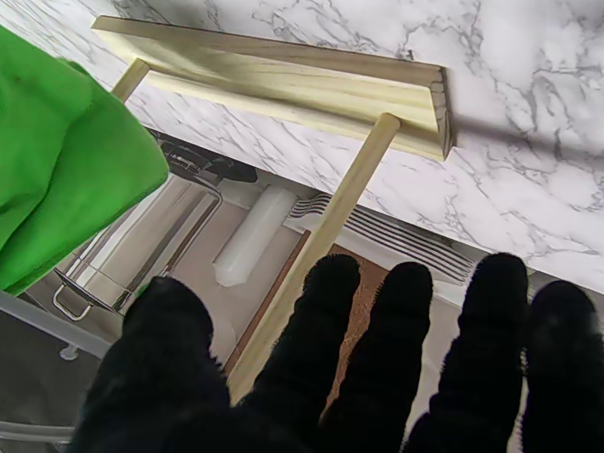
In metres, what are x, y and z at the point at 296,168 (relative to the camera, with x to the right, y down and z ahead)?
(-0.005, -0.072, 0.523)

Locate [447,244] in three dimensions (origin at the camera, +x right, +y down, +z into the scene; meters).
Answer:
(0.179, 0.023, 0.493)

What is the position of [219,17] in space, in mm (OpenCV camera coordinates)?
(-56, -145, 301)

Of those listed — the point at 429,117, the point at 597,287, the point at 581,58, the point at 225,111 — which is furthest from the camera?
the point at 225,111

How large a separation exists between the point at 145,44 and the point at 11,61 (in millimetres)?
132

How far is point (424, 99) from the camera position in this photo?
23.6 centimetres

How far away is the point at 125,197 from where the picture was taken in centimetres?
32.1

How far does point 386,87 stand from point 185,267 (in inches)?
17.74

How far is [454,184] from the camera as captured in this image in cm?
34.2

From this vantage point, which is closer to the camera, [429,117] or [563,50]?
[563,50]

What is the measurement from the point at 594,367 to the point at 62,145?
1.054 feet

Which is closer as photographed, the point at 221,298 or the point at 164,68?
the point at 164,68

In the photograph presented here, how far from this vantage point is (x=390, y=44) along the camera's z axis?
9.12 inches

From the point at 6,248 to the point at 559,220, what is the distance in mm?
399

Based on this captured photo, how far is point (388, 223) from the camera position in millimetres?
525

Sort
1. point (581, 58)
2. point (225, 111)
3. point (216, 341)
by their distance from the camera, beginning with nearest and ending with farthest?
1. point (581, 58)
2. point (225, 111)
3. point (216, 341)

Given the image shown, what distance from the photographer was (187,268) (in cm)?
61.2

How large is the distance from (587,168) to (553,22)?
0.108 m

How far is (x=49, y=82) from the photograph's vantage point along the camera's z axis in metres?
0.275

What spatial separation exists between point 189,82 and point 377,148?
217mm

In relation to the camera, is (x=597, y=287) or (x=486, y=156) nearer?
(x=486, y=156)

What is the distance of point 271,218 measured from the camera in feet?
1.964

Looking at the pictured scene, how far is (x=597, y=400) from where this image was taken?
0.304ft
